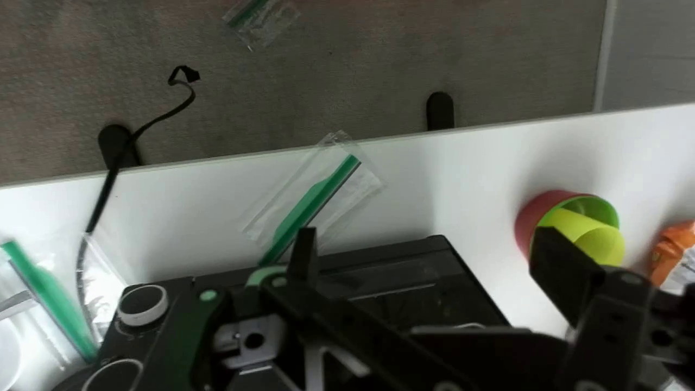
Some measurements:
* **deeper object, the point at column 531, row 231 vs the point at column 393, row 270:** the point at column 531, row 231
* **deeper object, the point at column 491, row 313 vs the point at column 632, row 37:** the point at column 632, row 37
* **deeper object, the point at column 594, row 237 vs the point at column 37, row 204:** the point at column 594, row 237
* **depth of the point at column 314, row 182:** 44.8 centimeters
